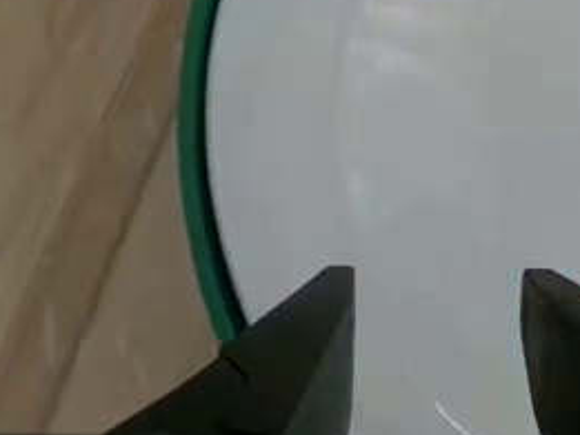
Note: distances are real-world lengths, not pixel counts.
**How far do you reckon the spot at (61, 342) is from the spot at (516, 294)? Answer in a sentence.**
The spot at (61, 342) and the spot at (516, 294) are 0.120 meters apart.

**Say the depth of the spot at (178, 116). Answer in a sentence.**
The camera is separated from the spot at (178, 116) by 0.193 meters.

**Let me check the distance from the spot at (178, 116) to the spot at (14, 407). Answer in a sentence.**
As the crow flies, the spot at (178, 116) to the spot at (14, 407) is 0.083 meters.

